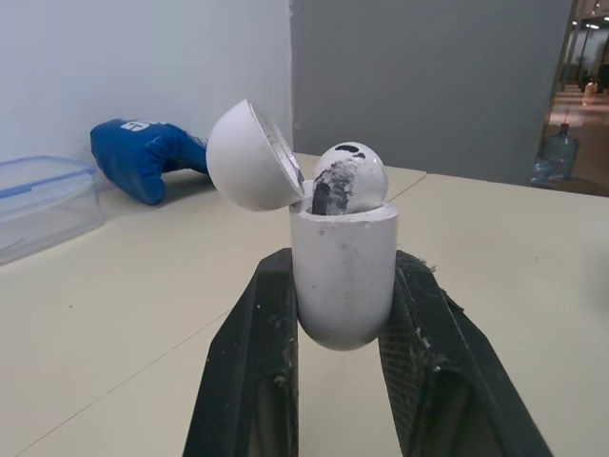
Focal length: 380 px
Question: Is the spot at [312, 220] or the spot at [175, 208] the nearer one?
Answer: The spot at [312, 220].

Question: Need the farther of the spot at [304, 204] and the spot at [435, 176] from the camera.
Answer: The spot at [435, 176].

Question: From the camera's point of view, is the spot at [128, 155] or the earbud case @ [343, 290] farther away?
Answer: The spot at [128, 155].

Question: What's the camera depth reading for the spot at [225, 352]?
Answer: 6.1 centimeters.

Question: Camera distance of the spot at [170, 166]?
Answer: 57.5 centimeters.

